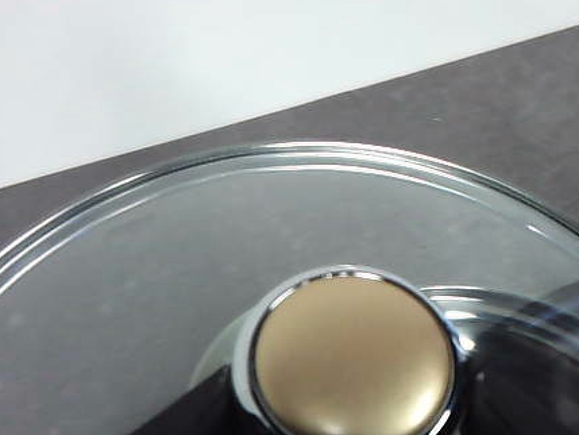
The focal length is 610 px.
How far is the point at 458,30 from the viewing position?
31.35 inches

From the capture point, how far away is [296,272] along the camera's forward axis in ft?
0.61

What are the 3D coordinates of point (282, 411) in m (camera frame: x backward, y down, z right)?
(-0.101, 0.032, -0.001)

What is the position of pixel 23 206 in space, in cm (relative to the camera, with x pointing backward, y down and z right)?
(-71.0, -1.1, -28.9)

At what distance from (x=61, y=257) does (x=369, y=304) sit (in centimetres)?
10.8

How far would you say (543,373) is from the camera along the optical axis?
0.16 metres

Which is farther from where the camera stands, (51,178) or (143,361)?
(51,178)

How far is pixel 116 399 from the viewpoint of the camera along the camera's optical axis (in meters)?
0.17

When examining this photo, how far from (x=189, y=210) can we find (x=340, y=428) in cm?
11.1

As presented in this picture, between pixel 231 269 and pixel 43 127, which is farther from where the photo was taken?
pixel 43 127

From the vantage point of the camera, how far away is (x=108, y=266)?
18.6cm

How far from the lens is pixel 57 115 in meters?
0.69

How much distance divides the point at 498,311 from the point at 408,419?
3.28 inches

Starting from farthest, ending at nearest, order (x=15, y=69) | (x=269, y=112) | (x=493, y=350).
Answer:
(x=269, y=112)
(x=15, y=69)
(x=493, y=350)

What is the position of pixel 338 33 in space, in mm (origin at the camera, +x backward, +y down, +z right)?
(-742, -219, 59)

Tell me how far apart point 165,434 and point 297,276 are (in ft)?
0.12

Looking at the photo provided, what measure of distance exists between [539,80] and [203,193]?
2.294 feet

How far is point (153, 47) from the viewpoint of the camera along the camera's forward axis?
685mm

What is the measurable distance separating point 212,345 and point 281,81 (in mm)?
615

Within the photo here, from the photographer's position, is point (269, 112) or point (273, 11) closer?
point (273, 11)

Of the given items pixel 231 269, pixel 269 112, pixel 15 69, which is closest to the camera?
pixel 231 269

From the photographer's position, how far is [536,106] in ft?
2.42

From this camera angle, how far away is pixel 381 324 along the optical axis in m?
0.11
